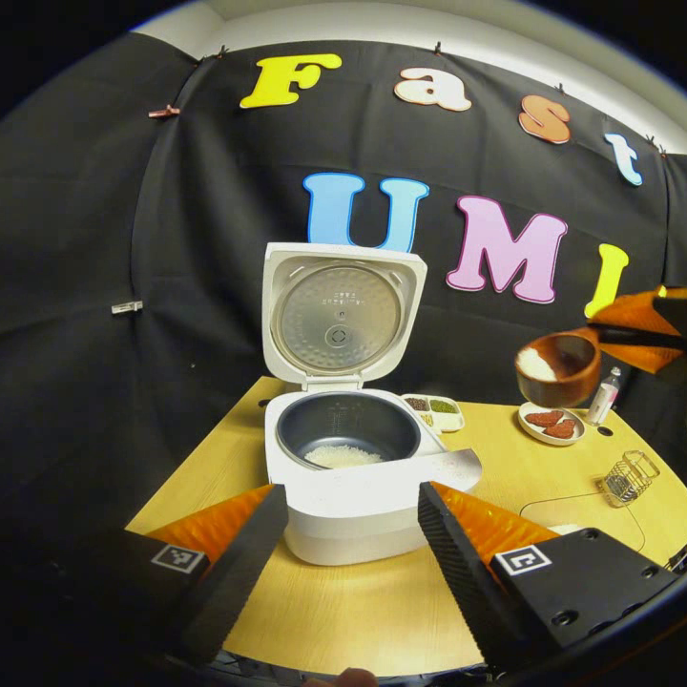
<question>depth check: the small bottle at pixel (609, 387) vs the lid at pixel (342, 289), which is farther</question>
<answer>the small bottle</answer>
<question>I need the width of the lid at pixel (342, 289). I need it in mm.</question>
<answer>233 millimeters</answer>
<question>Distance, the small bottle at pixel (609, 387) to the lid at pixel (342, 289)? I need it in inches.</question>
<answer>30.3 inches</answer>
